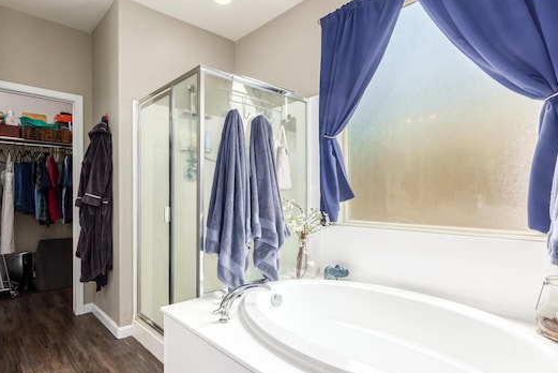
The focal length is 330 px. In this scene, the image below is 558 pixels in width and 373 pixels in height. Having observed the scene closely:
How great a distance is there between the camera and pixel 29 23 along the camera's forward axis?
2776 mm

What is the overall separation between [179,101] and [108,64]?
1007mm

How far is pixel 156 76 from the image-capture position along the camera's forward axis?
2771mm

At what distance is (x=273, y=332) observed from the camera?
128 cm

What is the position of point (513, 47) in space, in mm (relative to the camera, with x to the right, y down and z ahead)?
(1063, -628, 1554)

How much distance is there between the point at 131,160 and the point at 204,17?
4.59 ft

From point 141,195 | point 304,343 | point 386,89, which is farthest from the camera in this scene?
point 141,195

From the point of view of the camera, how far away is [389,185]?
7.13 ft

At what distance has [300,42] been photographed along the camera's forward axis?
8.69ft

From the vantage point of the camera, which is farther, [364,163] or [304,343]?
[364,163]

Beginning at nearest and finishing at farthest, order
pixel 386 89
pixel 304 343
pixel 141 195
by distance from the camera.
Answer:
1. pixel 304 343
2. pixel 386 89
3. pixel 141 195

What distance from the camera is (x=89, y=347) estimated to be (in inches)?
91.8

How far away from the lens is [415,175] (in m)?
2.06

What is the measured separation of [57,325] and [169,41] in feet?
8.60

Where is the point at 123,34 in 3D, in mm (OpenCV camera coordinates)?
(-1222, -1187, 2575)

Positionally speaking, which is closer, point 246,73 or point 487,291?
point 487,291

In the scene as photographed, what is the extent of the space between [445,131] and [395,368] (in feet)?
4.35

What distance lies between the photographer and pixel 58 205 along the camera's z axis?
373 cm

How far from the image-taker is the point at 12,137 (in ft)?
11.4

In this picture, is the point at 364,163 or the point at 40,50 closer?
the point at 364,163

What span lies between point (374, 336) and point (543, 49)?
1.59m

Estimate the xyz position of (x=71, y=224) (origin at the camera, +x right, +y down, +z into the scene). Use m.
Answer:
(-2.70, 0.49, 4.15)

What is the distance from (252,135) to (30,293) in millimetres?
3337
